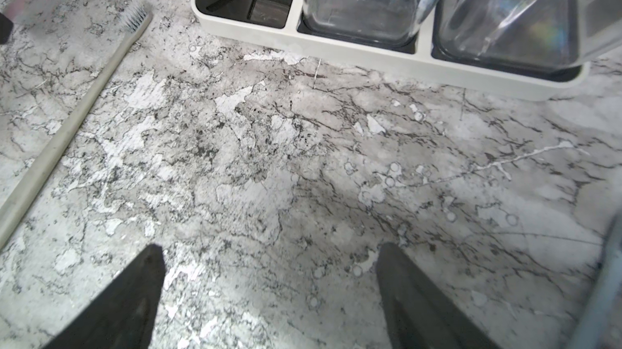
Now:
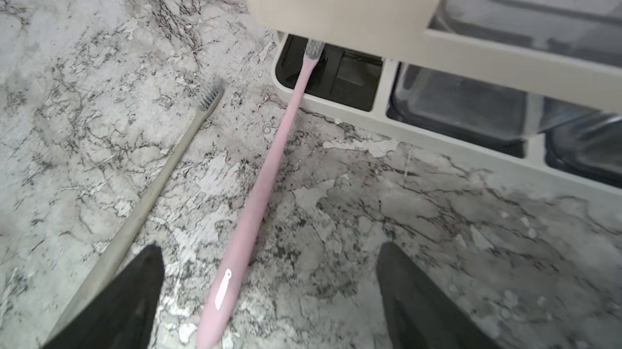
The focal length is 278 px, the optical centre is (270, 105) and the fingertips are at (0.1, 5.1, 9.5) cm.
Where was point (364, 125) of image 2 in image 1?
[277, 41]
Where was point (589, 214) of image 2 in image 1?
[466, 97]
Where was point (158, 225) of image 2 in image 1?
[88, 139]
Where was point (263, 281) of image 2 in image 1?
[184, 177]
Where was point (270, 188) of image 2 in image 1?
[194, 98]
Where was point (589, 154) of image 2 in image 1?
[465, 42]
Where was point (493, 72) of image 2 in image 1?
out of view
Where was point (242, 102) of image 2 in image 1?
[170, 25]
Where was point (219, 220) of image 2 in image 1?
[145, 129]
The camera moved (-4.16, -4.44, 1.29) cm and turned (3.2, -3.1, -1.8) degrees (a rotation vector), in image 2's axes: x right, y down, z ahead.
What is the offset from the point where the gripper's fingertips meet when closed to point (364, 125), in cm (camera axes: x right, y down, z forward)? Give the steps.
Same point in image 1: (277, 41)
Lens distortion: small, but non-square pixels can throw off triangulation
Depth by eye ≈ 17.3 cm
Right of the camera = (x - centre x) × depth / focal length = (364 - 270) × 17.3 / 278 = 5.8 cm
Down from the camera = (y - centre y) × depth / focal length = (125 - 105) × 17.3 / 278 = 1.2 cm
From the fingertips = (right, down, depth) - fingertips = (5.8, 1.2, 17.3) - (0.1, 5.1, 9.5) = (5.7, -3.9, 7.8) cm
Between the fingers? no
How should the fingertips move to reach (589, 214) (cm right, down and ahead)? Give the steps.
Same point in image 1: (466, 97)
Lens distortion: small
With the camera's turn undone = (466, 97) rotated by (-3.2, 3.1, 1.8) degrees = (489, 119)
Disparity in x = 489 - 589 = -100 px
Pixels from centre = 489 - 270 = 219 px
Depth = (focal length × move right - pixels from centre × move ahead) / disparity = (278 × (-4.16) - 219 × 1.29) / (-100) = (-1156.48 - 282.51) / (-100) = -1438.99 / (-100) = 14.4 cm
Right of the camera ≈ 16.6 cm
Down from the camera ≈ 5.3 cm
From the fingertips = (right, down, depth) - fingertips = (16.6, 5.3, 14.4) - (0.1, 5.1, 9.5) = (16.5, 0.2, 4.9) cm
Between the fingers? no
